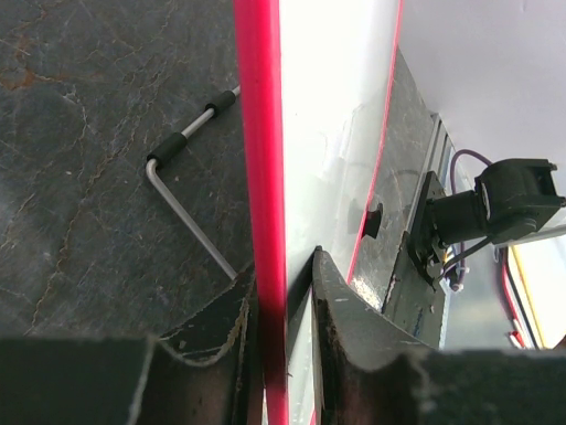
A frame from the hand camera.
When you look at this picture and think about how far things are from the camera, which would you say is nearer, the spot at pixel (558, 19) or the spot at pixel (42, 307)?
spot at pixel (42, 307)
I'd like to know the distance between the spot at pixel (216, 348) and the spot at pixel (42, 307). I need it in cm.
13.3
Depth of the spot at pixel (306, 268) from the viewer (cm)?
13.2
What's the additional depth of the spot at pixel (139, 113) compared with the spot at pixel (123, 301) (cm)?
3.6
How far from the camera would you say the spot at pixel (242, 242) is (cm)?
27.7
What's the distance from my viewpoint to the spot at pixel (216, 348) (cm)?
7.3
